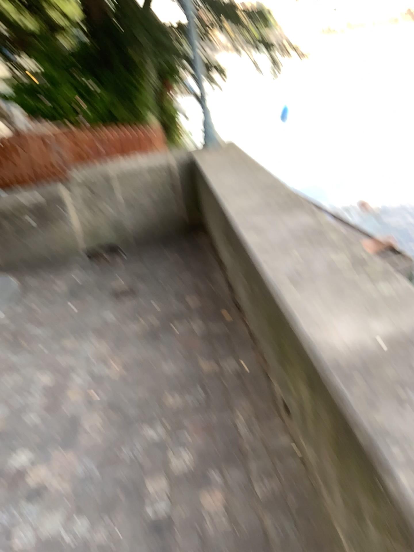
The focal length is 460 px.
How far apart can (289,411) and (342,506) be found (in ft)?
2.06

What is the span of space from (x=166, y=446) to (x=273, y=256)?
959mm

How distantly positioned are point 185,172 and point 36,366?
229 cm

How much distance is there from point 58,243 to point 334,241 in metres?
3.20

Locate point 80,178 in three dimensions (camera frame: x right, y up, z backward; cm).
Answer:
(-119, 88, -428)

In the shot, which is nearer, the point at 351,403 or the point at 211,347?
the point at 351,403

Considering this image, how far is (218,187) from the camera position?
298 cm

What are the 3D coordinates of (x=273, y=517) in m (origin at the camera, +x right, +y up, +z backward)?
(0.23, -0.86, -1.63)

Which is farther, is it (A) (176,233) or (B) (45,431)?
(A) (176,233)

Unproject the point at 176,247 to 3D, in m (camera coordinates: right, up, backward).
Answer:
(-0.28, 0.24, -4.23)

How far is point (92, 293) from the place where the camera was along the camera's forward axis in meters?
3.69

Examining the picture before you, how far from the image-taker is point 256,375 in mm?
2357

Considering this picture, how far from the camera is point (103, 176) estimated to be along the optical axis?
4285 mm

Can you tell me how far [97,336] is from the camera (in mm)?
3033

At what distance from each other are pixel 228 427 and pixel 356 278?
0.92 meters

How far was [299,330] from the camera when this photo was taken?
55.4 inches

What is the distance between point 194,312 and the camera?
3.09 m

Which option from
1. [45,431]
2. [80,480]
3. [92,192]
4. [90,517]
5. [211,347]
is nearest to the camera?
[90,517]

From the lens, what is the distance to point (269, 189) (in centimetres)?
281

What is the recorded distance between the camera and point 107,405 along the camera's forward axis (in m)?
2.36

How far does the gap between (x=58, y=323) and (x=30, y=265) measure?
135 cm

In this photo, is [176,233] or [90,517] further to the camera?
[176,233]

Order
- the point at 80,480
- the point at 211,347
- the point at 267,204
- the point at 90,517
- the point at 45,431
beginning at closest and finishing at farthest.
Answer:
the point at 90,517 < the point at 80,480 < the point at 45,431 < the point at 267,204 < the point at 211,347
